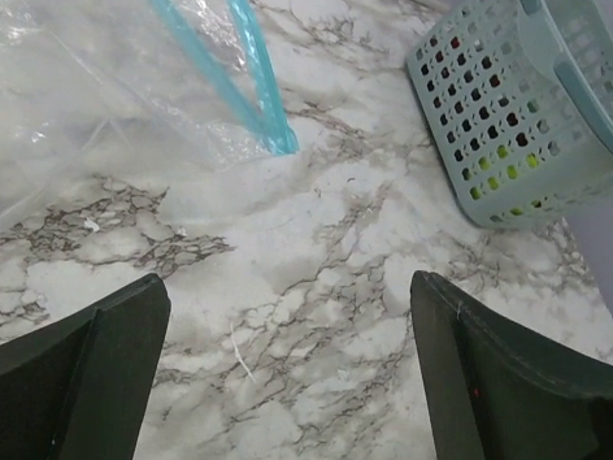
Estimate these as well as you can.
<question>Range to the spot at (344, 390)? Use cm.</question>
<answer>The camera is 35.2 centimetres from the spot at (344, 390).</answer>
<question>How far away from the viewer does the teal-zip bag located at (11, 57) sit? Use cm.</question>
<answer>Roughly 19.3 centimetres.</answer>
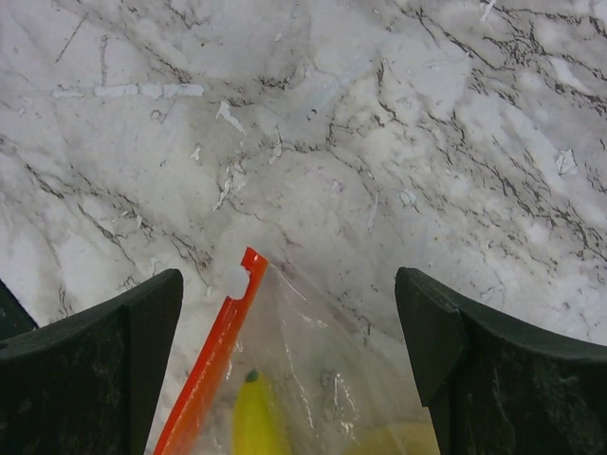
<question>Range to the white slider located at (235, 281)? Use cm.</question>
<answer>The camera is 17.9 centimetres from the white slider located at (235, 281).</answer>
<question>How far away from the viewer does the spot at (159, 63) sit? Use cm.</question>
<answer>Roughly 19.2 centimetres.</answer>
